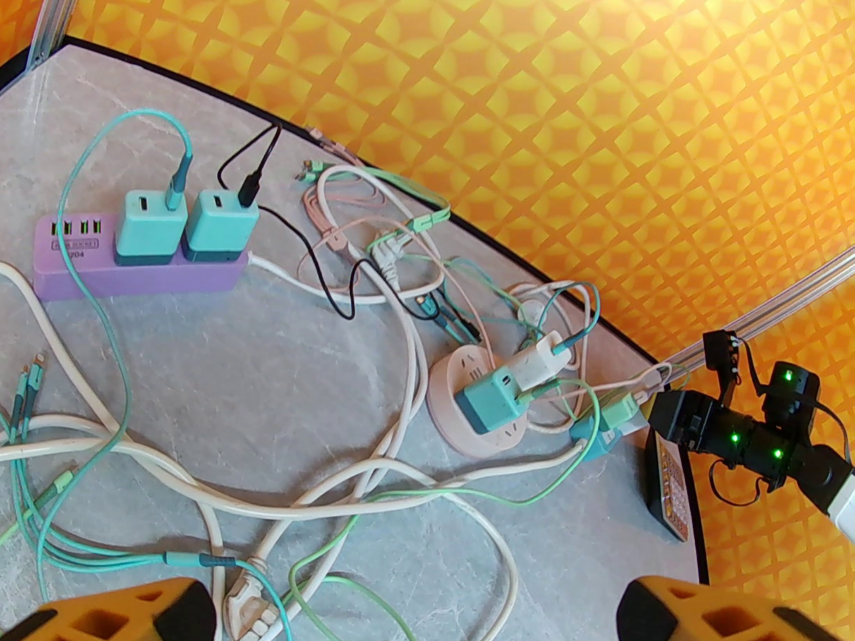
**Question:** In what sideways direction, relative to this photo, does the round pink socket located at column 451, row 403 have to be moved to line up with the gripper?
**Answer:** left

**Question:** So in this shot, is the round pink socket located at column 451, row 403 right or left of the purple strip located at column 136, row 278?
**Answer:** right

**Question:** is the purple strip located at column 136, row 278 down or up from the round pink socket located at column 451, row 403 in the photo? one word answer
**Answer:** up

